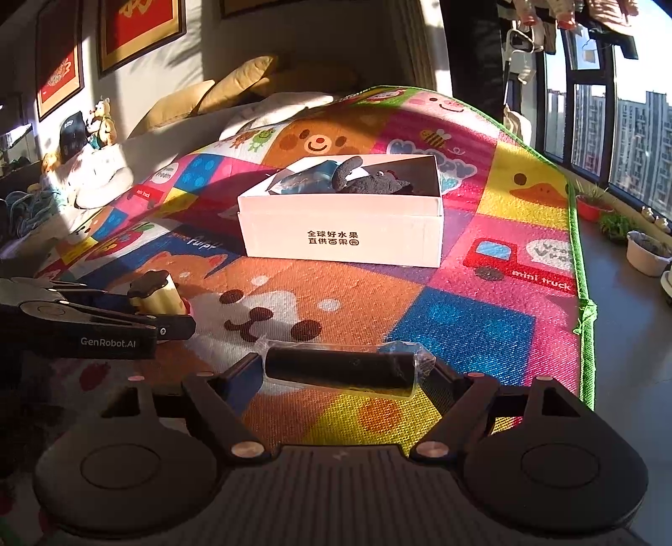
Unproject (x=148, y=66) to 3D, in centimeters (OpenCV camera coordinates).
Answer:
(-104.8, -118.7, 116.0)

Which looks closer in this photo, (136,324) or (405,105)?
(136,324)

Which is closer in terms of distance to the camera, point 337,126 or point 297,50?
point 337,126

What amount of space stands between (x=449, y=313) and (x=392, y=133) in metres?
0.386

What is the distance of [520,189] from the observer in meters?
0.400

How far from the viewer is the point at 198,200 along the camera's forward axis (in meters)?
0.547

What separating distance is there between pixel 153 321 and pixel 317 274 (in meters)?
0.154

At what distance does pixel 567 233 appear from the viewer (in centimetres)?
31.5

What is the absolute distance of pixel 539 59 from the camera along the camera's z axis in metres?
2.297

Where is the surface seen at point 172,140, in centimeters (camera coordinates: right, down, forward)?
(-75.9, -64.6, 116.6)

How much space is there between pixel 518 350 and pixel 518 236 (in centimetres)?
19.6

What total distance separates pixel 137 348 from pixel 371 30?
55.91 inches

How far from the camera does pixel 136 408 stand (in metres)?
0.069

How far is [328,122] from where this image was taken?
528 millimetres

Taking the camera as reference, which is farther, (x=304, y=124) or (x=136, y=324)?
(x=304, y=124)

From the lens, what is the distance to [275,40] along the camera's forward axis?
1082 mm

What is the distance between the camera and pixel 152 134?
1171mm

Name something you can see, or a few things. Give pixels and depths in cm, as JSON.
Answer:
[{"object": "blue packet", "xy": [307, 179], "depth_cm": 31.9}, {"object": "box", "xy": [345, 227], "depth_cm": 27.8}, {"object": "pudding", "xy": [158, 292], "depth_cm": 20.8}, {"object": "colourful mat", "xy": [458, 328], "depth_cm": 20.9}]
